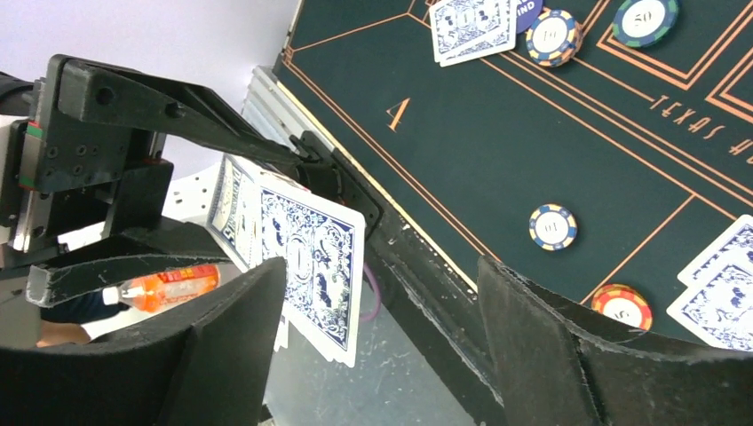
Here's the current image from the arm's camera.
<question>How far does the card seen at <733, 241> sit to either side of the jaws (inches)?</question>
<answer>right 9.8 in</answer>
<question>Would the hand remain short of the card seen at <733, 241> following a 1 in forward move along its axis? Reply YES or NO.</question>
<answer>YES</answer>
